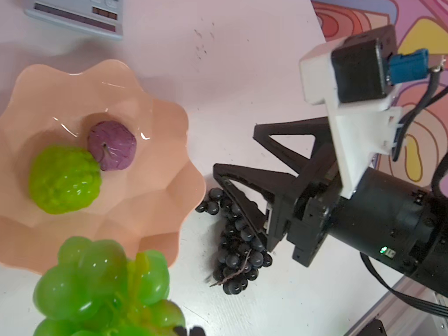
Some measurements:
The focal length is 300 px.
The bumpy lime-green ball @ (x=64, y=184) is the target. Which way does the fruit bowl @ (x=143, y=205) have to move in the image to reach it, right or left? left
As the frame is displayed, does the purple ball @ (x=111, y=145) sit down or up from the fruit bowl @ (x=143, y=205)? up
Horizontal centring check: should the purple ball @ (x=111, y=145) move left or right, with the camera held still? right
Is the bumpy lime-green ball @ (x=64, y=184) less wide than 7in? Yep
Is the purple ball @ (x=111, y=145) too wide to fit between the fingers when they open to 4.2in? Nope
